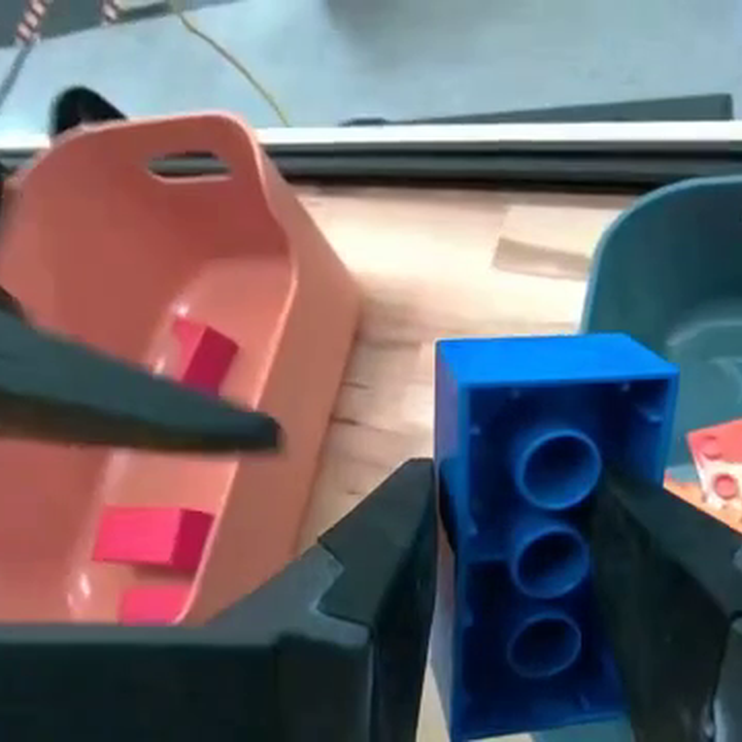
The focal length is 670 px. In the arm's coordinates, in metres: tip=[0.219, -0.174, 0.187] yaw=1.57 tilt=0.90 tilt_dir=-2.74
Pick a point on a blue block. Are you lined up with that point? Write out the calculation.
Blue block: at (553, 402)
Where the gripper would land if it went straight down: (503, 490)
Error right in the image ≈ 0.014 m
Error up in the image ≈ 0.007 m
Image right, in the arm's axes = (cos(yaw), sin(yaw)) = (cos(1.57), sin(1.57)) = (0.001, 1.000)
Image up, in the arm's axes = (-sin(yaw), cos(yaw)) = (-1.000, 0.001)
Move = error right * image right + error up * image up = 0.014 * (0.001, 1.000) + 0.007 * (-1.000, 0.001) = (-0.007, 0.014) m
Goal = tip + move = (0.219, -0.174) + (-0.007, 0.014) = (0.212, -0.160) m
Length of the move = sqrt((-0.007)^2 + 0.014^2) = 0.016 m
Lined up (within 0.02 m)? 0.016 < 0.02, so yes
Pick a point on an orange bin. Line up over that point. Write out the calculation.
Orange bin: at (151, 264)
Where the gripper would land if it went straight down: (503, 490)
Error right in the image ≈ -0.281 m
Error up in the image ≈ 0.215 m
Image right, in the arm's axes = (cos(yaw), sin(yaw)) = (cos(1.57), sin(1.57)) = (0.001, 1.000)
Image up, in the arm's axes = (-sin(yaw), cos(yaw)) = (-1.000, 0.001)
Move = error right * image right + error up * image up = -0.281 * (0.001, 1.000) + 0.215 * (-1.000, 0.001) = (-0.215, -0.281) m
Goal = tip + move = (0.219, -0.174) + (-0.215, -0.281) = (0.004, -0.455) m
Length of the move = sqrt((-0.215)^2 + (-0.281)^2) = 0.354 m
Lined up before the move (within 0.02 m)? 0.354 >= 0.02, so no
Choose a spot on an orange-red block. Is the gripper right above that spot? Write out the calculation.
Orange-red block: at (155, 536)
Where the gripper would land if it went straight down: (503, 490)
Error right in the image ≈ -0.249 m
Error up in the image ≈ 0.044 m (measured in the arm's xy plane; from this camera angle, the point appears below the landing spot)
Image right, in the arm's axes = (cos(yaw), sin(yaw)) = (cos(1.57), sin(1.57)) = (0.001, 1.000)
Image up, in the arm's axes = (-sin(yaw), cos(yaw)) = (-1.000, 0.001)
Move = error right * image right + error up * image up = -0.249 * (0.001, 1.000) + 0.044 * (-1.000, 0.001) = (-0.044, -0.249) m
Goal = tip + move = (0.219, -0.174) + (-0.044, -0.249) = (0.175, -0.423) m
Length of the move = sqrt((-0.044)^2 + (-0.249)^2) = 0.253 m
Lined up (within 0.02 m)? 0.253 >= 0.02, so no
